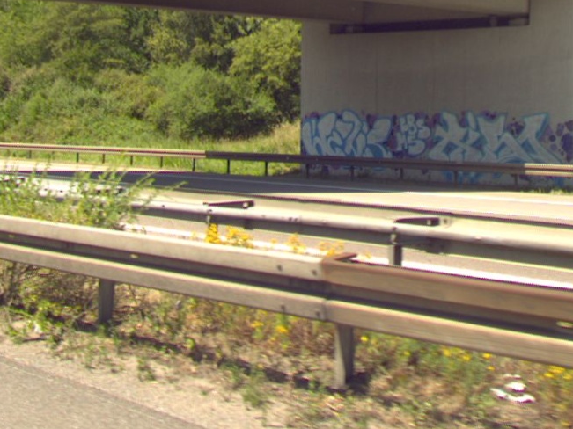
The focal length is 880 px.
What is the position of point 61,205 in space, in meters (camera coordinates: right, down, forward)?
(-2.48, -0.11, 9.77)

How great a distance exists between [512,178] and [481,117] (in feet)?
15.3

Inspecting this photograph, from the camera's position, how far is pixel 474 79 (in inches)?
1137

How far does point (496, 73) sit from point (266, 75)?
23.2 meters

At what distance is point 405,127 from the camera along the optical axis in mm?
30870

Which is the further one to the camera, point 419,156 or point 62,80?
point 62,80

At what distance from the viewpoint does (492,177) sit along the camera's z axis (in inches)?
989

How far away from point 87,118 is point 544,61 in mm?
29225

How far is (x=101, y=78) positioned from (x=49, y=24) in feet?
18.4

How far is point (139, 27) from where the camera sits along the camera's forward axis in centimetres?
6159

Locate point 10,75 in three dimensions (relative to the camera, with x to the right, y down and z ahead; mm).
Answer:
(-17251, -8459, 54473)

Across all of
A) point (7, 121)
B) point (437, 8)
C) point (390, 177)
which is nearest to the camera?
point (437, 8)

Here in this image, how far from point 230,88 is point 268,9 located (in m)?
19.3

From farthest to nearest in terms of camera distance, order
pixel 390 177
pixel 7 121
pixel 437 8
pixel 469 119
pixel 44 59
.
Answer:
pixel 44 59 → pixel 7 121 → pixel 390 177 → pixel 469 119 → pixel 437 8

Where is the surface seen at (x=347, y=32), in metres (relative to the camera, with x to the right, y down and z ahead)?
(2.32, -6.72, 32.68)

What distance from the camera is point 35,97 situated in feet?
170

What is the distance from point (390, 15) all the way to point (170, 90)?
19922mm

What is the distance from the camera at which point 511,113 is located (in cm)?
2807

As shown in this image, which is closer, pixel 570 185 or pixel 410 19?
pixel 570 185

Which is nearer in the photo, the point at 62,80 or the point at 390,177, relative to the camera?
the point at 390,177

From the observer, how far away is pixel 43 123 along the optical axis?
4891 cm

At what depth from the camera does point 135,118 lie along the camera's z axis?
50366 millimetres

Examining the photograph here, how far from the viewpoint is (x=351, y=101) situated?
3245 cm
